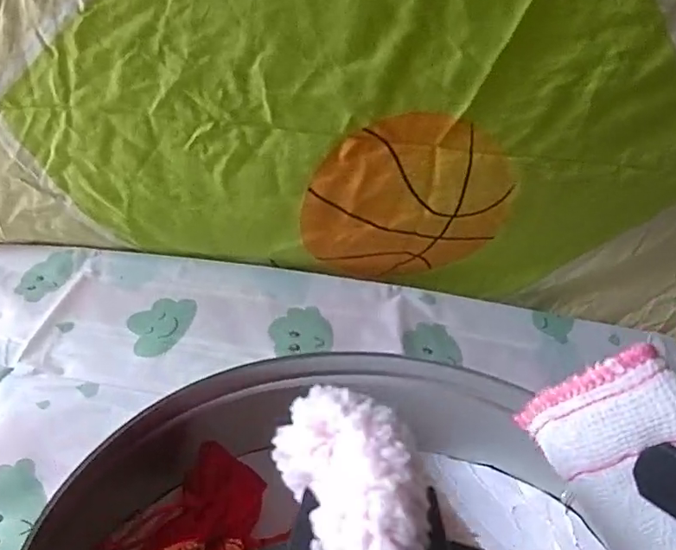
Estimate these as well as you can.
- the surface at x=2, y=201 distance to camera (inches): 14.2
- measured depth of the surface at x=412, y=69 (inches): 12.3
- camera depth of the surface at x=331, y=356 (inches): 9.4
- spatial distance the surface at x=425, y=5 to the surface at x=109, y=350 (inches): 11.5
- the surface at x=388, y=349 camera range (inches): 14.2
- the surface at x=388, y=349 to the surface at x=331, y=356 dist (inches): 5.1
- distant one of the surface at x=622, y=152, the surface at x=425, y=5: surface at x=622, y=152
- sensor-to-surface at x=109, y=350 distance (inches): 12.5
